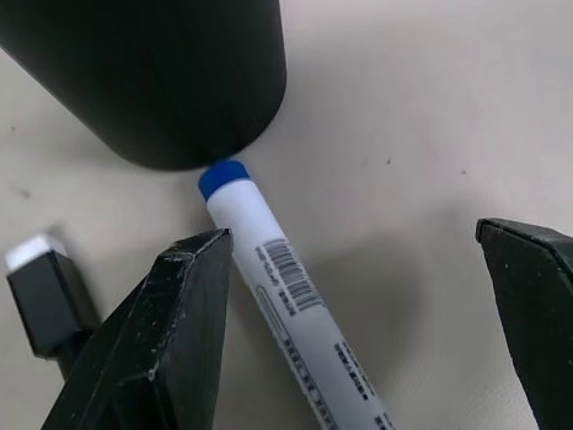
how far away is the surface at (553, 181) from the camera in this shot
I need it in centimeters. Reply in plain English.

From where the picture was taken, the surface at (553, 181) is about 12.2 cm away.

What depth does the camera see the blue marker near (296, 313) at? I need it in centimeters. Reply in plain English.

The range from the camera to the blue marker near (296, 313) is 10.7 cm.

What's the camera's distance to the surface at (19, 263)? I need it in centimeters. Reply in plain English.

From the lens, the surface at (19, 263) is about 12.1 cm away.

